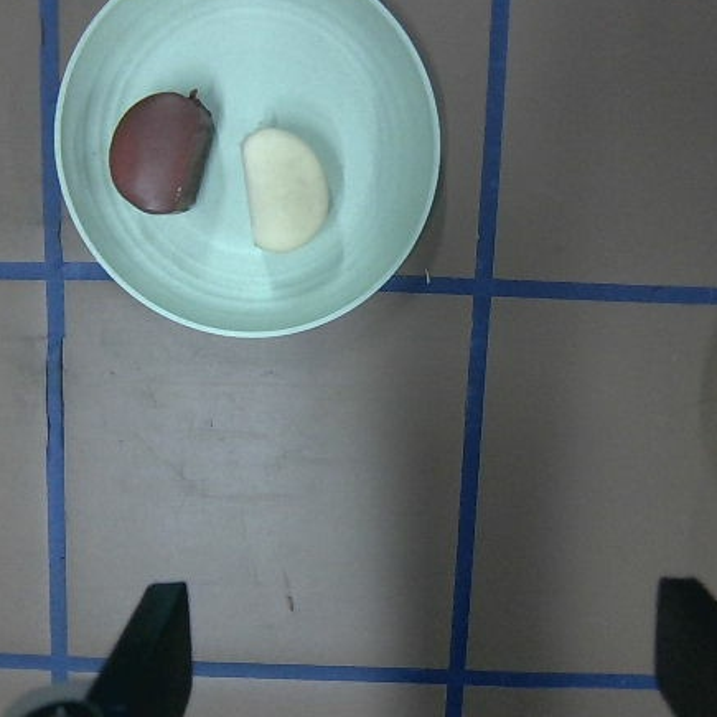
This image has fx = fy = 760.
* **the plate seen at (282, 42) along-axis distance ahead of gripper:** 27.0 centimetres
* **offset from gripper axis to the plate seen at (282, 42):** left by 5.4 centimetres, up by 18.2 centimetres
